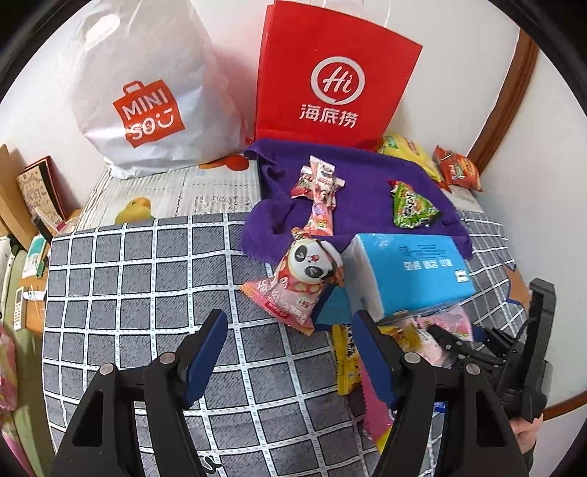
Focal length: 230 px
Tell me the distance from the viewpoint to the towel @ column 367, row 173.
14.8 in

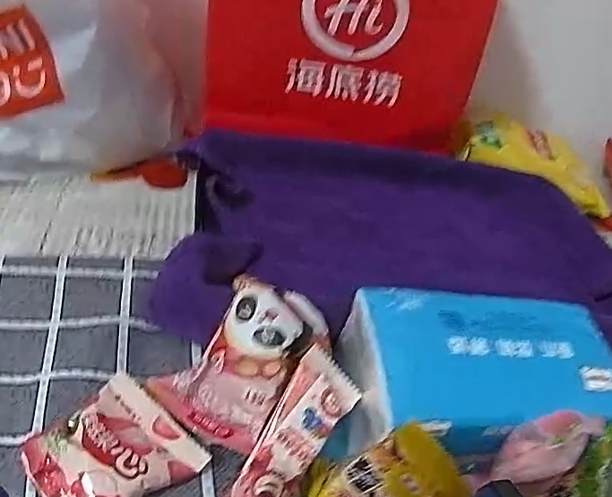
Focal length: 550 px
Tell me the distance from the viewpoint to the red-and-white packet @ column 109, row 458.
8.7 in

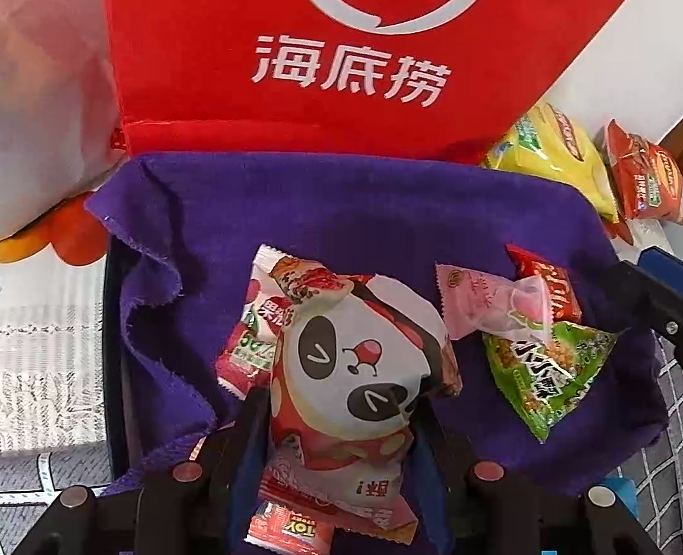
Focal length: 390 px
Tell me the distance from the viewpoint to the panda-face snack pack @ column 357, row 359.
3.6 in

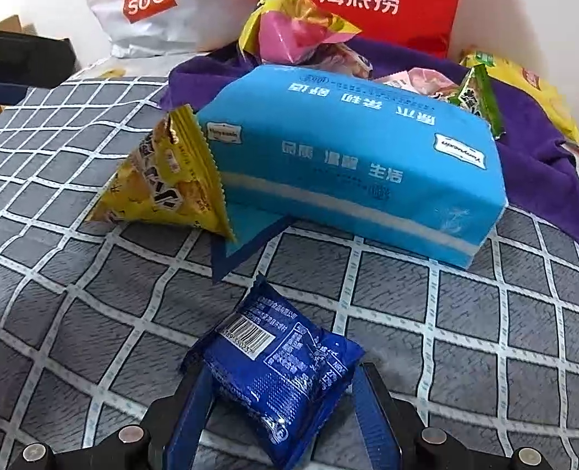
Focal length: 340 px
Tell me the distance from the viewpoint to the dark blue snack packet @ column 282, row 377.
3.9 in

